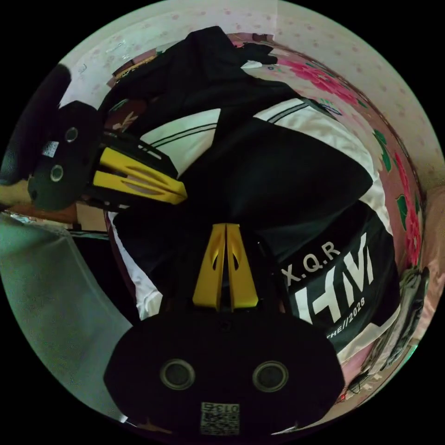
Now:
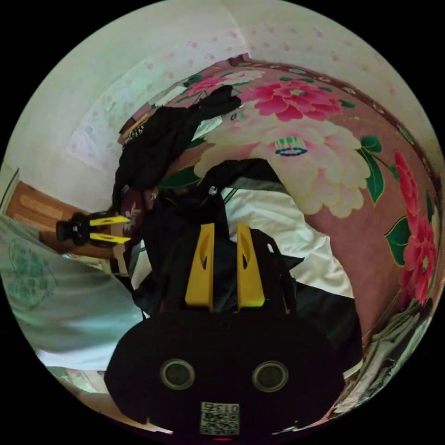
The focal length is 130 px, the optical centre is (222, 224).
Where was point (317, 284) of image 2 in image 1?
[379, 213]
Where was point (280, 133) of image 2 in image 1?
[318, 94]
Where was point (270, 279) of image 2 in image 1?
on the gripper
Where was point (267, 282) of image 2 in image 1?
on the gripper
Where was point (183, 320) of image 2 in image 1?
on the gripper
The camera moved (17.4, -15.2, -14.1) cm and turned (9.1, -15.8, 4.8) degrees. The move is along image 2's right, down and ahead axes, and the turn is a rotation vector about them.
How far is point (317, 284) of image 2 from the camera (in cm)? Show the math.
In image 1: (379, 213)
Lens distortion: too large to triangulate
Depth ≈ 19.7 cm
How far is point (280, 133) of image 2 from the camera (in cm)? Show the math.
In image 1: (318, 94)
Lens distortion: too large to triangulate
Depth ≈ 34.9 cm
